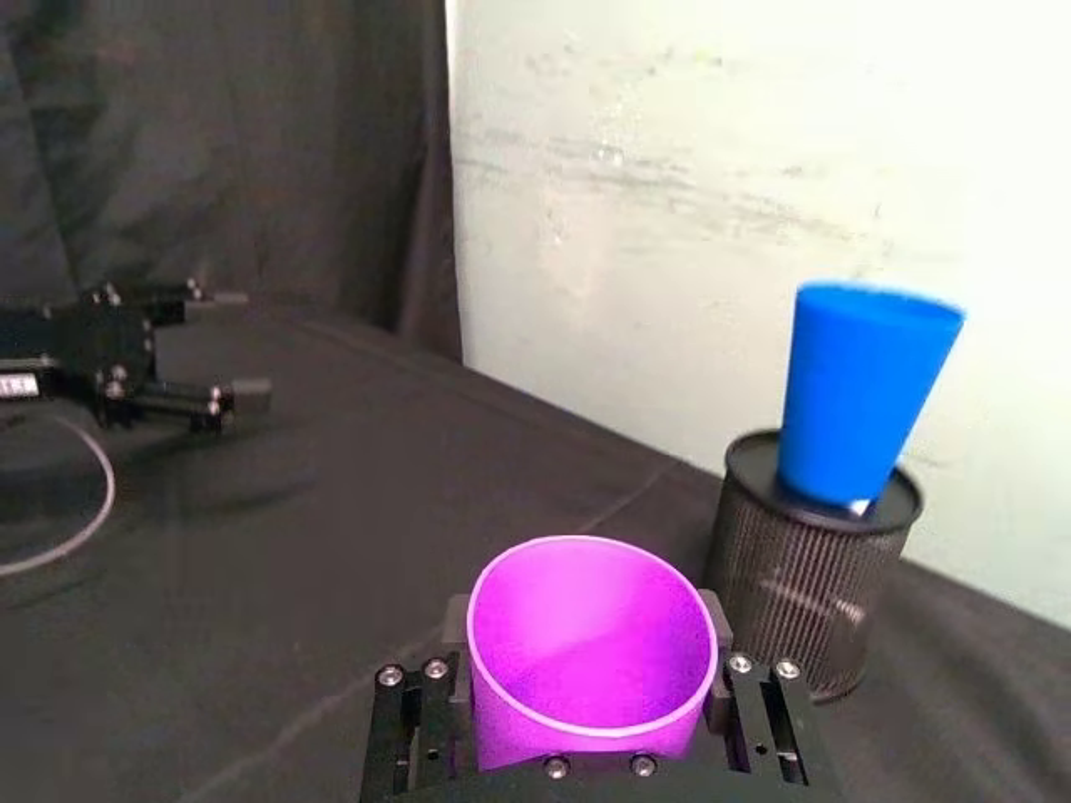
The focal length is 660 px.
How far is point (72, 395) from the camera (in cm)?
31.4
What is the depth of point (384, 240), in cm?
93.3
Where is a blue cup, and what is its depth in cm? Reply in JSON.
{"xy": [872, 347], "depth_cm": 24.1}
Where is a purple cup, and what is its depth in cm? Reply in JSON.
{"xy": [593, 643], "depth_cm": 16.9}
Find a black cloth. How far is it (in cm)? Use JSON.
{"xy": [191, 661], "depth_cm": 29.3}
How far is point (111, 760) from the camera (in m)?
0.25
